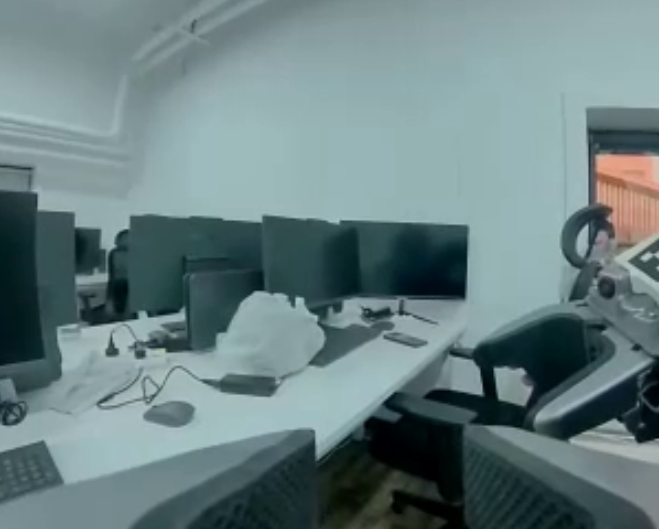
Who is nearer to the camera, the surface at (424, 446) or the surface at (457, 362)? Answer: surface at (424, 446)
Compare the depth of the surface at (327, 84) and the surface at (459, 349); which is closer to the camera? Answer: surface at (459, 349)
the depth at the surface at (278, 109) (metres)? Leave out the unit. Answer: 2.26
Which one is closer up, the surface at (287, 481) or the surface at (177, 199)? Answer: surface at (287, 481)
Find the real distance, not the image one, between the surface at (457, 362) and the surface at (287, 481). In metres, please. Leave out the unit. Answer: 1.65
